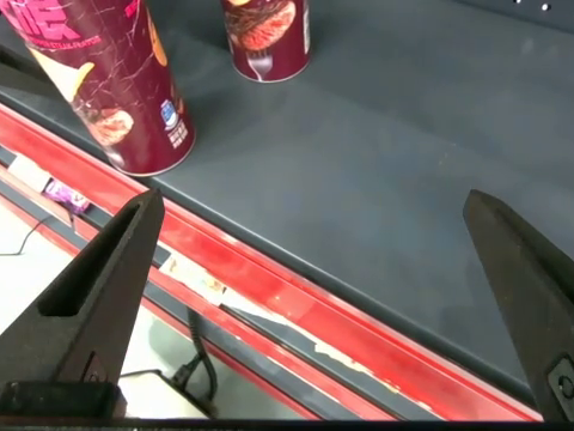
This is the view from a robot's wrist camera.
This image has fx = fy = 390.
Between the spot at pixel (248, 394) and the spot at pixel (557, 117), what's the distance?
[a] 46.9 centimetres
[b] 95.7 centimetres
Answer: b
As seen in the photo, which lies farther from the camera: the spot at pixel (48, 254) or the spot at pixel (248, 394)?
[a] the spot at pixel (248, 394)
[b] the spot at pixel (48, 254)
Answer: b
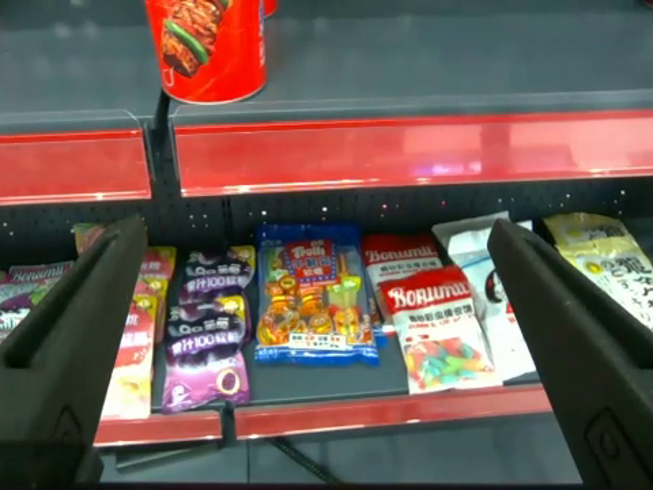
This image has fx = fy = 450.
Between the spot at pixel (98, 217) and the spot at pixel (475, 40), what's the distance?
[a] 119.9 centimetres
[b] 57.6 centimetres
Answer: b
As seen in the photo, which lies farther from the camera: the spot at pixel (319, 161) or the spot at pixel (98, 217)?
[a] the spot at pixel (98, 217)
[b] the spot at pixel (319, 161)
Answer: a
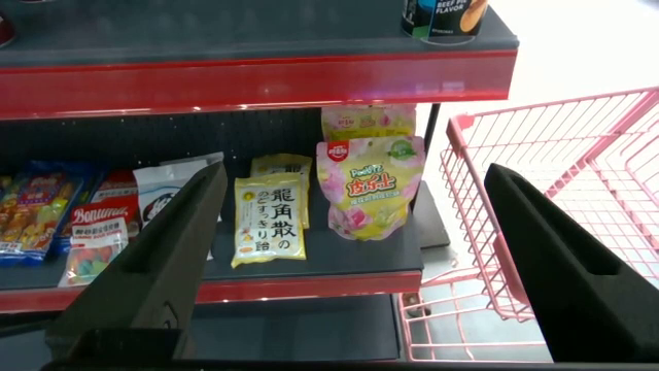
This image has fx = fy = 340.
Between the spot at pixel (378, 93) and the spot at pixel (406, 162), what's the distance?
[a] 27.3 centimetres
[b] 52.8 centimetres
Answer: a
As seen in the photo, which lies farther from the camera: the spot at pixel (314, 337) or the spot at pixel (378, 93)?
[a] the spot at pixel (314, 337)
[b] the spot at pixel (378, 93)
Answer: a
